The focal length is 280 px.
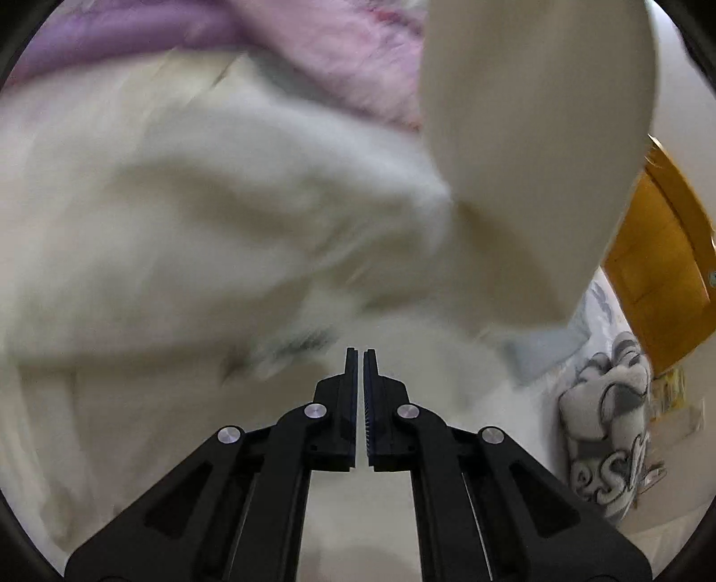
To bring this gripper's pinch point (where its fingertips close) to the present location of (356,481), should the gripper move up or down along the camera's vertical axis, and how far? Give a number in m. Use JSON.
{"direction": "down", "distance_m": 0.064}

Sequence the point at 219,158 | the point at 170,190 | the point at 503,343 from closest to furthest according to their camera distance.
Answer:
the point at 170,190 < the point at 219,158 < the point at 503,343

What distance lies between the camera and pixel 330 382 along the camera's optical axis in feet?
0.306

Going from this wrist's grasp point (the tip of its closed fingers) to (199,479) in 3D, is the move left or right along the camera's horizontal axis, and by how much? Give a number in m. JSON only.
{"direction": "left", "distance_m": 0.038}

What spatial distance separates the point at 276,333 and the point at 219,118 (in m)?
0.202

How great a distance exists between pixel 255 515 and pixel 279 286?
0.128 m

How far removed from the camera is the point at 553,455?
19.0cm

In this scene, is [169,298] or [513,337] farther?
[513,337]

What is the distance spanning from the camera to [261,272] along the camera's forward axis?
0.153 m

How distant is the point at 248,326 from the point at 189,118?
19.8 centimetres

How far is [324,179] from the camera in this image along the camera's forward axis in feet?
0.718

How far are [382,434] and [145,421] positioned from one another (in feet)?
0.348

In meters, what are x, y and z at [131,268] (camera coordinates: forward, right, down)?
(0.115, -0.124, -0.011)

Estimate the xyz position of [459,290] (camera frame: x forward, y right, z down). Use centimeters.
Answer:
(21.9, 8.5, 0.2)

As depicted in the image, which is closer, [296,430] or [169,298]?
[296,430]

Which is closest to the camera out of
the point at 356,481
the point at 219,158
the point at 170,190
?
the point at 356,481

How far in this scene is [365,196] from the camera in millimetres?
232

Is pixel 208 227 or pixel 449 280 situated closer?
pixel 208 227

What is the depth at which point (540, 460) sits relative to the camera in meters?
0.179

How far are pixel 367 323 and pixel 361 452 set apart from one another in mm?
77

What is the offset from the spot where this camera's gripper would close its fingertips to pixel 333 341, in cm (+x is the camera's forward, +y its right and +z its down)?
(2.2, -1.3, -0.5)

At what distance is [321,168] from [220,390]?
191 mm

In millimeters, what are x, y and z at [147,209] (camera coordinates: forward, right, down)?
(132, -131, -49)

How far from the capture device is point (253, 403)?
0.116m

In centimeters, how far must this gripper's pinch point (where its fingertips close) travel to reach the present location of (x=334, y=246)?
8.3

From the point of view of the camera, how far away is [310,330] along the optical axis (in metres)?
0.150

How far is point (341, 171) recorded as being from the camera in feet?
0.780
